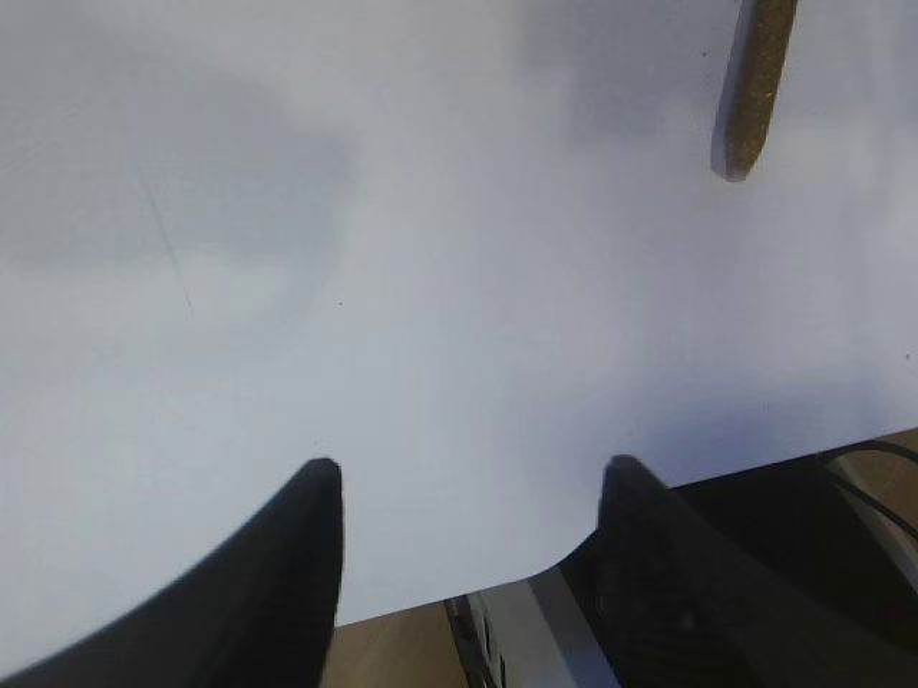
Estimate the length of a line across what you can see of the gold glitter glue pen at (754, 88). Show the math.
True size ≈ 1.5 cm
Opposite edges: (733, 83), (776, 93)
Apparent size = √((776 - 733)² + (93 - 83)²) = 44 px
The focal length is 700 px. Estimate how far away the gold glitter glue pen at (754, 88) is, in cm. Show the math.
Distance from the camera = focal length · true size / apparent size = 700 · 1.5 / 44 = 23.9 cm
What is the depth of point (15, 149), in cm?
24.3
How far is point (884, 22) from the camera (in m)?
0.266
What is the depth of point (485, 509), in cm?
29.3
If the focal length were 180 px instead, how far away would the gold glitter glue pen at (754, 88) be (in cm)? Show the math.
Distance from the camera = focal length · true size / apparent size = 180 · 1.5 / 44 = 6.1 cm
